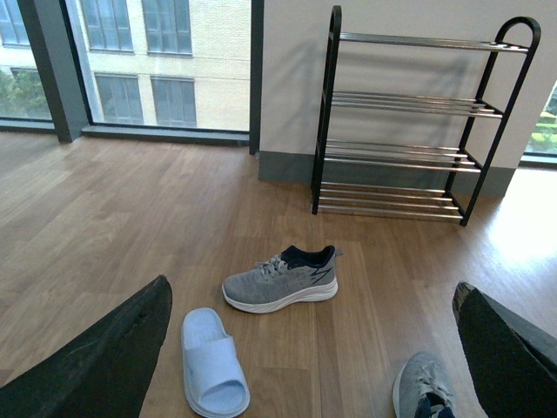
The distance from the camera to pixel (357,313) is 75.1cm.
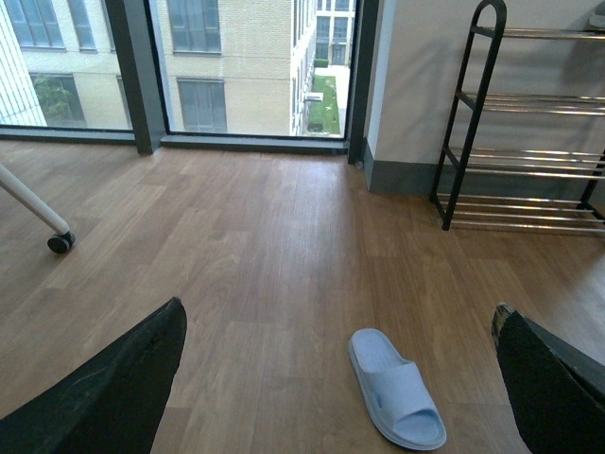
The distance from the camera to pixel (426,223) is 110.6cm.
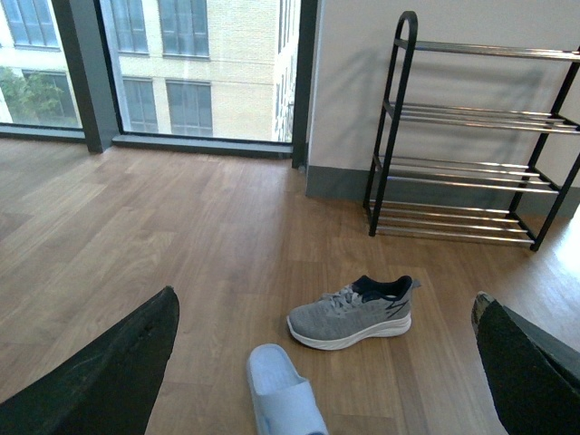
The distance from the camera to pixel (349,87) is 107.9cm.
